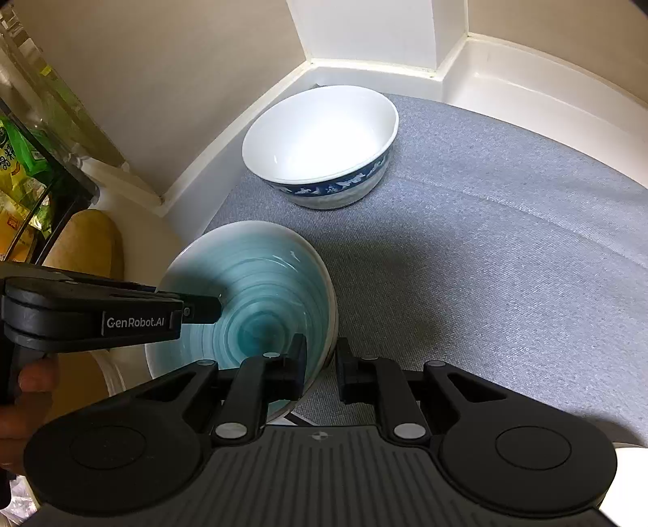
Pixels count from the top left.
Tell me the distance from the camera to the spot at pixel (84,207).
36.6 cm.
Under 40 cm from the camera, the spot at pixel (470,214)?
Yep.
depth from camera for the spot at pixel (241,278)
17.4 cm.
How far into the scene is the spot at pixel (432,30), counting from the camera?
18.9 cm.
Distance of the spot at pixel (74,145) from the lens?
30.8 cm.
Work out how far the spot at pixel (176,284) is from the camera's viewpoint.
16.1 cm.
